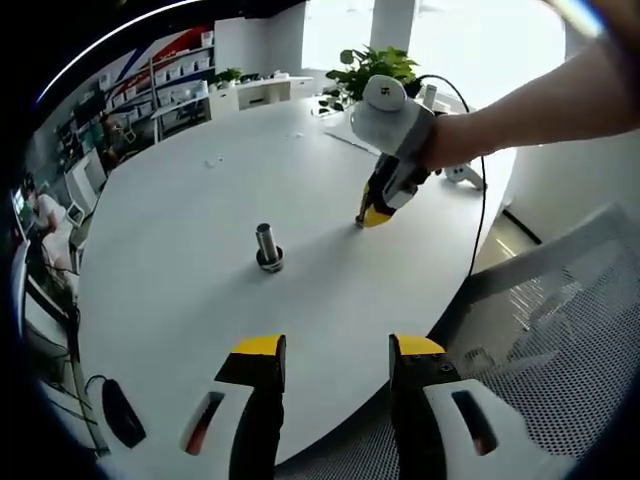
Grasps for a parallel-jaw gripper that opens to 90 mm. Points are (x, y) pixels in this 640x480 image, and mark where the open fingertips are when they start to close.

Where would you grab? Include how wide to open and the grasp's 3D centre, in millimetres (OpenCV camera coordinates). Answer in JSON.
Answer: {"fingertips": [[244, 258], [290, 236]], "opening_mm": 65, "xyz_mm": [-82, 4, 254]}

